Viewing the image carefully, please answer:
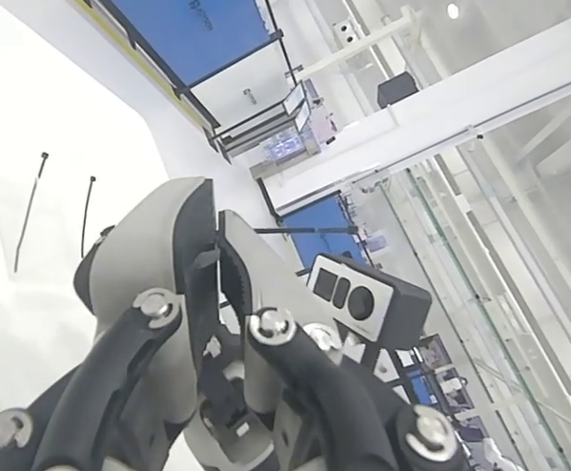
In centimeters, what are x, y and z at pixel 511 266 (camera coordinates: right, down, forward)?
(207.6, 23.8, 466.6)

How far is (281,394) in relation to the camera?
8.7 centimetres

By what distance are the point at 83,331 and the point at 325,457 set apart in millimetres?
342

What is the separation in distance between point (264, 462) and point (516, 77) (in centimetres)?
295.9

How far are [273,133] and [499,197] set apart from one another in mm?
2343

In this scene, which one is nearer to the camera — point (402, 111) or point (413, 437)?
point (413, 437)

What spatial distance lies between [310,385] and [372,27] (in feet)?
15.874

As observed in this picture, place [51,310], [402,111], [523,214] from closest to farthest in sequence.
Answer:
[51,310] < [402,111] < [523,214]

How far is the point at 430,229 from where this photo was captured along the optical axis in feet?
15.471

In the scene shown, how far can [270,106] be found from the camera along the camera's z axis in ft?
11.713

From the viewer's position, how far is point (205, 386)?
21.0 cm

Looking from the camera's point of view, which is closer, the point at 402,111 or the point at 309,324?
the point at 309,324

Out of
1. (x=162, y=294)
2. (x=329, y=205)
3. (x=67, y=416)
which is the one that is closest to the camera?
(x=67, y=416)

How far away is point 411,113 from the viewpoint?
297.3 cm

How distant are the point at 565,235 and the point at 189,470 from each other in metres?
4.559

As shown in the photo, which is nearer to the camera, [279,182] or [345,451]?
[345,451]

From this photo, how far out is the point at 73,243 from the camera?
386mm

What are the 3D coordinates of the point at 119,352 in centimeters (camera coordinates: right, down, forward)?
(-3.2, 2.2, 7.9)

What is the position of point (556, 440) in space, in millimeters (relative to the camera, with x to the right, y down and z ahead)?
(2363, 1803, 4718)

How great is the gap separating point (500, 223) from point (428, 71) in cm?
163.5

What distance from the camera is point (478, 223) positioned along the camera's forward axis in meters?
4.671

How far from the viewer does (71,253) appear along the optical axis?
14.83 inches

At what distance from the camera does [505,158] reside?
4.276 metres
